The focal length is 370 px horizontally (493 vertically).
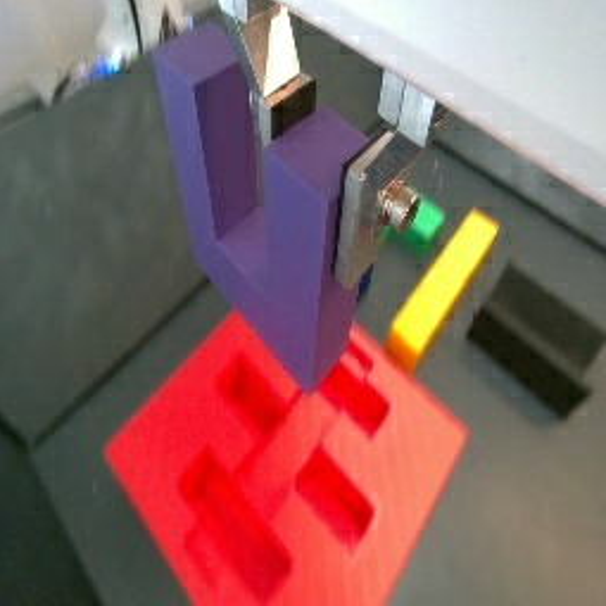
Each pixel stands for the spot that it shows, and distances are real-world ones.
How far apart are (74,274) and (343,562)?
33.7cm

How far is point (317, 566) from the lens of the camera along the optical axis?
0.283 metres

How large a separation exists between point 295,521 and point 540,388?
29.4 centimetres

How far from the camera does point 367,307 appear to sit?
46.6 centimetres

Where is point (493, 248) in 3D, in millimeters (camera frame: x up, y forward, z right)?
(57, 521, 264)

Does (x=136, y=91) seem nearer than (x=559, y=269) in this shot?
Yes

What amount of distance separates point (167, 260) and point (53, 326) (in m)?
0.129

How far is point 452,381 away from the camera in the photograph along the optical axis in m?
0.423

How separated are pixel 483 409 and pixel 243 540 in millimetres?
272

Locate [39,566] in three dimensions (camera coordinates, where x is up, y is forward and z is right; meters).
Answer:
(-0.154, 0.281, -0.204)

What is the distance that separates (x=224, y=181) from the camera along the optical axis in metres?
0.181

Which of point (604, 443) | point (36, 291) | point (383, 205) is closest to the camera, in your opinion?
point (383, 205)

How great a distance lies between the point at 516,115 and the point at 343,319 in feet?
0.373

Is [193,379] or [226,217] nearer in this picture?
[226,217]

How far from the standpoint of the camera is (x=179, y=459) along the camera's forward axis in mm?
317

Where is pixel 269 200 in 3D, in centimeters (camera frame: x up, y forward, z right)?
(2.9, 14.0, -1.3)

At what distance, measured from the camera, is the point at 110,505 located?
347 mm

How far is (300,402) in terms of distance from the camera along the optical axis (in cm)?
35.6

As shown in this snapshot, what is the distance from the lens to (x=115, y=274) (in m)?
0.407

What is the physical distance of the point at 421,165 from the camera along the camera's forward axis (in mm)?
602

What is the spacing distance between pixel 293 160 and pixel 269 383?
247mm

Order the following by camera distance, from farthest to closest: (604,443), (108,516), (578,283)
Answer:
1. (578,283)
2. (604,443)
3. (108,516)

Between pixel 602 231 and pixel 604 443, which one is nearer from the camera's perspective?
pixel 604 443
